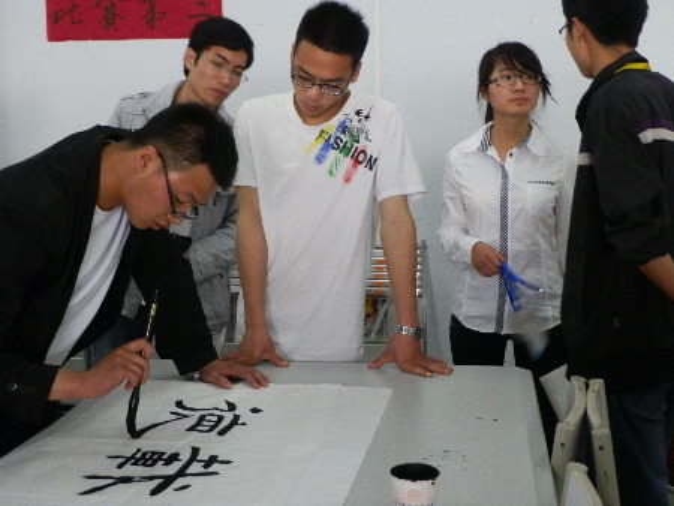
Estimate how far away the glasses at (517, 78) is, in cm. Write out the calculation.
Edges: (488, 81), (540, 79)
Real size ~ 14.3 cm
Size in pixels = sqrt((540 - 488)**2 + (81 - 79)**2) = 52 px
Focal length ~ 910 px
Distance = focal length * real size / size in pixels = 910 * 14.3 / 52 = 250.2 cm
